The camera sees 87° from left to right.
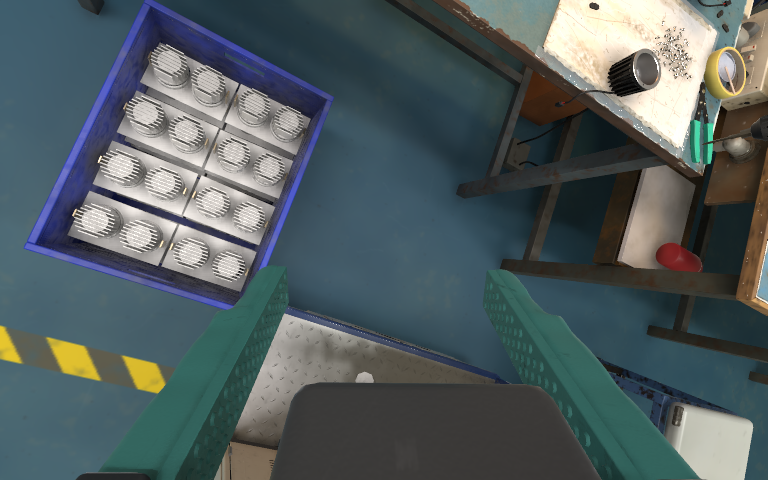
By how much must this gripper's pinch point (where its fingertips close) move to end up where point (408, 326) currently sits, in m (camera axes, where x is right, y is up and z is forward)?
(0.081, -0.269, 1.180)

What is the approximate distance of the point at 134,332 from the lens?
1055mm

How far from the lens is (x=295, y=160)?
1041 millimetres

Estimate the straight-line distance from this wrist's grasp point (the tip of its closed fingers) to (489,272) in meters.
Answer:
0.042

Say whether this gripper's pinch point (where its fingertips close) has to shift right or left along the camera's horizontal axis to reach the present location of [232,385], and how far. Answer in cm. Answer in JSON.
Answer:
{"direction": "left", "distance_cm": 3.9}

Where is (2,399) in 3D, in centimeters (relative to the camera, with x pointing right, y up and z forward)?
(-90.2, -37.7, 95.5)

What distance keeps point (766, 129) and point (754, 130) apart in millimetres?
12

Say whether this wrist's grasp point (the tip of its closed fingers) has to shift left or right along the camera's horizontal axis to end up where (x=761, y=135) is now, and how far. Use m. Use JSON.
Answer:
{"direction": "right", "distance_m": 0.450}

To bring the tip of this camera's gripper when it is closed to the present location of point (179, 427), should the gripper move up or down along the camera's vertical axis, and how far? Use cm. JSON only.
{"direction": "down", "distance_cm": 1.9}

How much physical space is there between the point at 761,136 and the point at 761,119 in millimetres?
20

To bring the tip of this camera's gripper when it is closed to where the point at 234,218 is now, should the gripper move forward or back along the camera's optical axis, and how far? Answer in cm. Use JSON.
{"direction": "forward", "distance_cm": 73.0}

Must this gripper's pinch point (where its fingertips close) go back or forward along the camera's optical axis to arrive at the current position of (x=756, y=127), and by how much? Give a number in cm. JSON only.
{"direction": "forward", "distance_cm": 31.8}

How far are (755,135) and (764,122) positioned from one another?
0.017 m

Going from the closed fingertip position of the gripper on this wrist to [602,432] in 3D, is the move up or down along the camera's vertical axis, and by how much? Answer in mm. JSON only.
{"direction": "down", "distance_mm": 21}

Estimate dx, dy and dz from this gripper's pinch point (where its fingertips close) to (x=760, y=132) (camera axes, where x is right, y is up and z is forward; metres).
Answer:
(0.448, 0.147, 0.315)

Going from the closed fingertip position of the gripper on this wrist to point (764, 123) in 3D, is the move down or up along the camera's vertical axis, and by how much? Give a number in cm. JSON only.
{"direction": "up", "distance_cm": 15.7}

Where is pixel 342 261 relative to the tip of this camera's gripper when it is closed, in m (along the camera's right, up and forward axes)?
(-0.131, -0.048, 1.095)

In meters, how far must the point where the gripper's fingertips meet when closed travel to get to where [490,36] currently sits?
0.531

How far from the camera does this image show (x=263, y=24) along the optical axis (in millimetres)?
1174

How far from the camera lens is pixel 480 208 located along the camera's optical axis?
145.3cm
